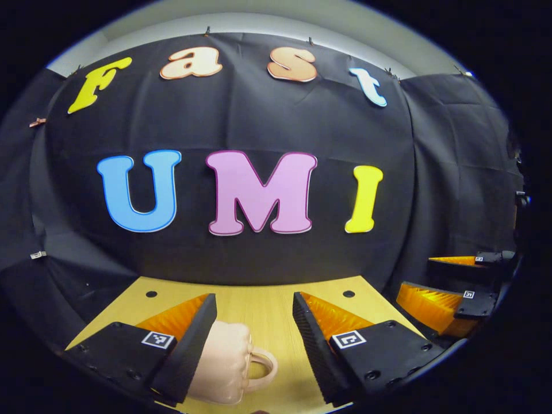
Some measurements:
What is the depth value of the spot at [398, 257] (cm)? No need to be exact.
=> I'd say 60 centimeters.
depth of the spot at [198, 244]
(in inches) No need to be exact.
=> 19 inches or so.
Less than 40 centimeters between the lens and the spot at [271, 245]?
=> no
